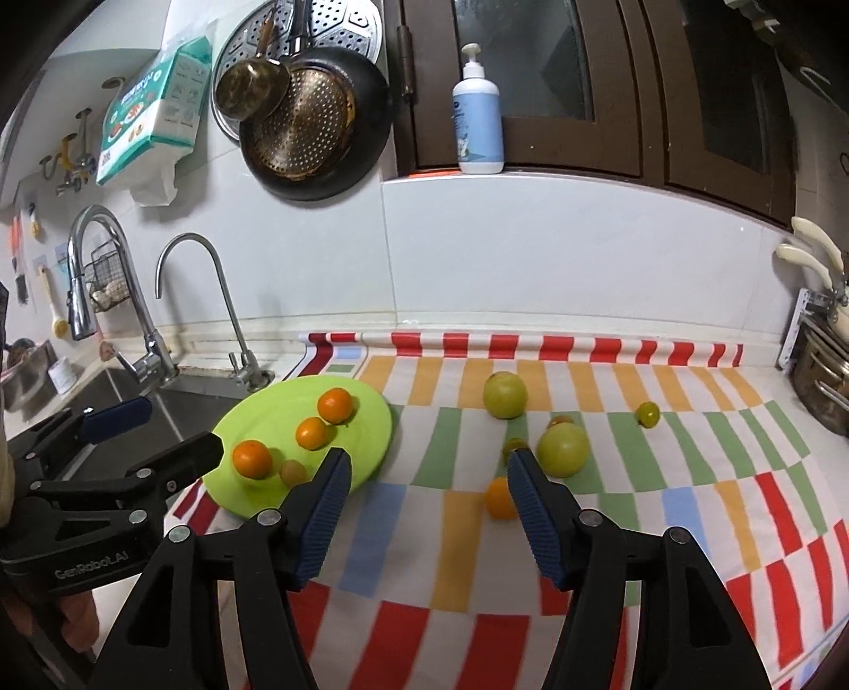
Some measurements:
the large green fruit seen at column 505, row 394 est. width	5 cm
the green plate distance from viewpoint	37 cm
